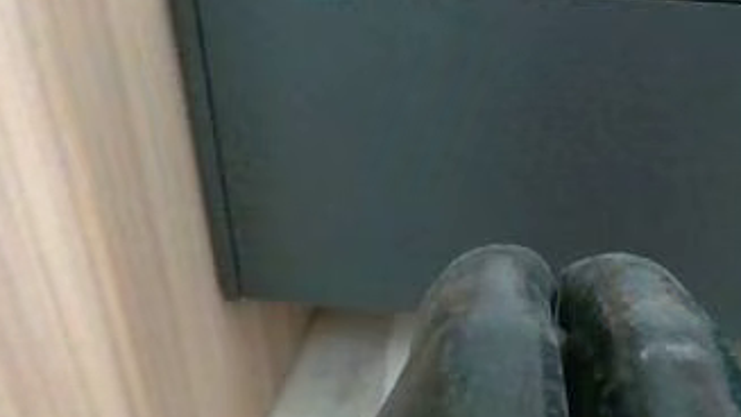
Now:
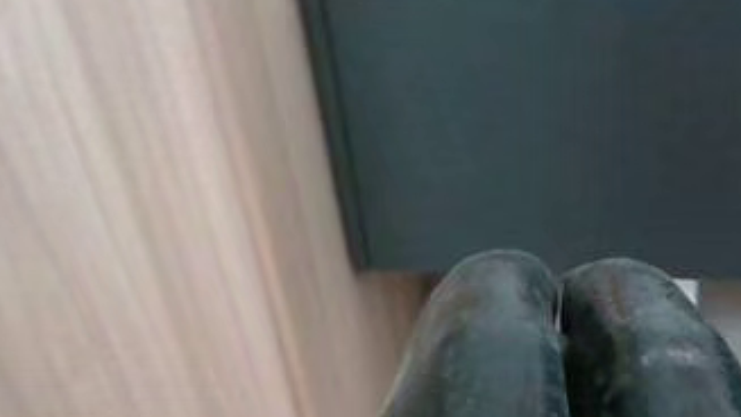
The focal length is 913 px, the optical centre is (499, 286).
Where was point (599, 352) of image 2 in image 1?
on the gripper
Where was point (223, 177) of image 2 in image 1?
[57, 193]
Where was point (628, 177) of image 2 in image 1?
[533, 217]
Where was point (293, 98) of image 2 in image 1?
[155, 104]
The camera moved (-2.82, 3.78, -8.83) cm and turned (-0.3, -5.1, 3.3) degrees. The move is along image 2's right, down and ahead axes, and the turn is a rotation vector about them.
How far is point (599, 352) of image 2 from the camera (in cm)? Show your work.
In image 1: it moves with the camera, so can't triangulate
Depth by eye ~ 7.6 cm
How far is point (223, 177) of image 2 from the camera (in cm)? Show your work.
In image 1: (57, 193)
Lens distortion: small
Without the rotation = (57, 193) rotated by (0.3, 5.1, -3.3) degrees = (149, 214)
Shift in x = 149 - 223 = -74 px
Pixels from centre = 149 - 499 = -350 px
Depth = (focal length * move right - pixels from centre * move ahead) / shift = (913 * (-2.82) - (-350) * (-8.83)) / (-74) = (-2574.66 - 3090.5) / (-74) = -5665.16 / (-74) = 76.6 cm
